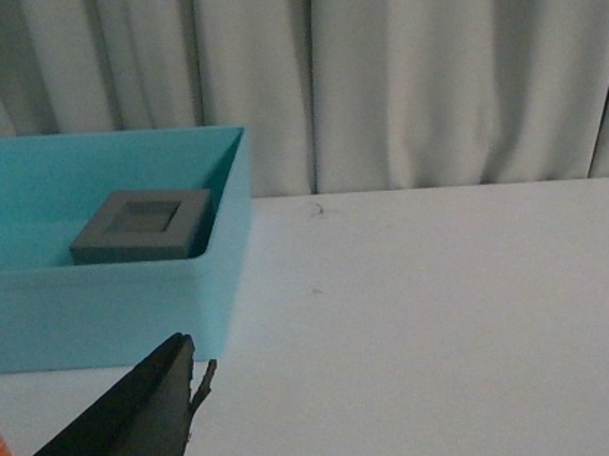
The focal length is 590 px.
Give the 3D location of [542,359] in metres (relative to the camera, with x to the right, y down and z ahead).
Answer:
(0.183, 0.102, 0.438)

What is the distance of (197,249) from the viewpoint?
19.43 inches

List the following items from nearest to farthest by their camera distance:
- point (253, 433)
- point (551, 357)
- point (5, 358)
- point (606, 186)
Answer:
point (253, 433) → point (551, 357) → point (5, 358) → point (606, 186)

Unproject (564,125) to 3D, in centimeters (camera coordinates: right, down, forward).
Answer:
(28.8, -11.4, 62.1)

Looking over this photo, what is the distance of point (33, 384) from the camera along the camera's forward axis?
0.470 metres

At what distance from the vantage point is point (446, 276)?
0.533 m

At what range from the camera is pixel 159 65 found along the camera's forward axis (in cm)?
58.5

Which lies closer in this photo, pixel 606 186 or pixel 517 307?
pixel 517 307

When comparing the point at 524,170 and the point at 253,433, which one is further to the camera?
the point at 524,170

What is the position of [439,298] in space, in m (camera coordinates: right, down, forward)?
(0.119, 0.062, 0.509)

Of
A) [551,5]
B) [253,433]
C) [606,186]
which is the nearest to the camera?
[253,433]

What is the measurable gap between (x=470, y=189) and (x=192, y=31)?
0.344 metres

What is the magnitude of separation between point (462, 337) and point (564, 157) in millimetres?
298

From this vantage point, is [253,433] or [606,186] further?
[606,186]

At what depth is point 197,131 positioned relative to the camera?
0.603 meters

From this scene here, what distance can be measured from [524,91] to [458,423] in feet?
1.197

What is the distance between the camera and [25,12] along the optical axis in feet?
1.811

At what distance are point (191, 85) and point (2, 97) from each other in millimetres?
200

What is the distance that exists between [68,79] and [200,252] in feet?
0.795

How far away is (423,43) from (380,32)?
5.4cm

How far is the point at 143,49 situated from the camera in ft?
1.886

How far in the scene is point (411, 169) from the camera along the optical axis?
0.668 m

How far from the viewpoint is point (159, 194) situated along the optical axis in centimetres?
53.2
